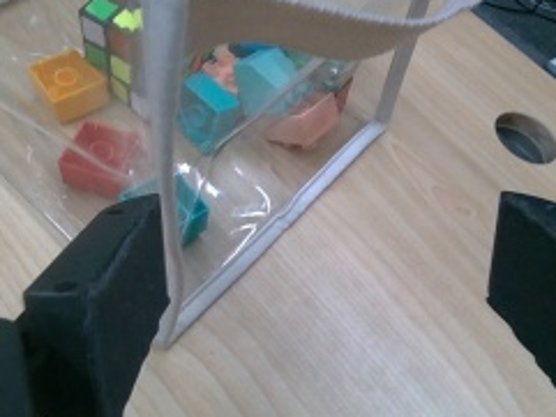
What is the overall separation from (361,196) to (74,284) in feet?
0.81

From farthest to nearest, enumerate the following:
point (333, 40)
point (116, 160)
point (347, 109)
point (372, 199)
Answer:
point (347, 109), point (372, 199), point (116, 160), point (333, 40)

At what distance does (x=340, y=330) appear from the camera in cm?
25.6

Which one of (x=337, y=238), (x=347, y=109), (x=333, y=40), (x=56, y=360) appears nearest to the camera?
(x=56, y=360)

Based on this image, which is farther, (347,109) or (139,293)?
(347,109)

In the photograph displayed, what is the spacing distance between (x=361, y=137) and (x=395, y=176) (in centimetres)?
3.4

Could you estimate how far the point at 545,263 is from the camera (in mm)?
82

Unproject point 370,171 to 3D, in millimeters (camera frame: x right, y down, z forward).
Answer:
(58, -23, 315)

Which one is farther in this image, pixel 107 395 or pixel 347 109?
pixel 347 109

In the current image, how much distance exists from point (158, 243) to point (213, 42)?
5.7 centimetres

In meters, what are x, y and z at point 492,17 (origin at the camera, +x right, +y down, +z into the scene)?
(0.714, -0.638, 1.630)

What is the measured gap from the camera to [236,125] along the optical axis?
297mm

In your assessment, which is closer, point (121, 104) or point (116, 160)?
point (116, 160)

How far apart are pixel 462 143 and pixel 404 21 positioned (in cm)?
23.0

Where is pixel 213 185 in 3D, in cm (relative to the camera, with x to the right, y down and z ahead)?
(-3.6, -1.3, 28.6)

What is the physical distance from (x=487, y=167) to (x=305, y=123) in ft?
0.45

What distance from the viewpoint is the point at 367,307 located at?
26.5 cm

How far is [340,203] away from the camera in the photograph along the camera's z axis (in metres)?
0.30

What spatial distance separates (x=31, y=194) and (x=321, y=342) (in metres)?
0.17

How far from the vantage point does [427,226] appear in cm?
30.1

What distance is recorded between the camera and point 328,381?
241 millimetres

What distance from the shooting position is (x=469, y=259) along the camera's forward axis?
294 mm

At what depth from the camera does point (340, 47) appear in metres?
0.14
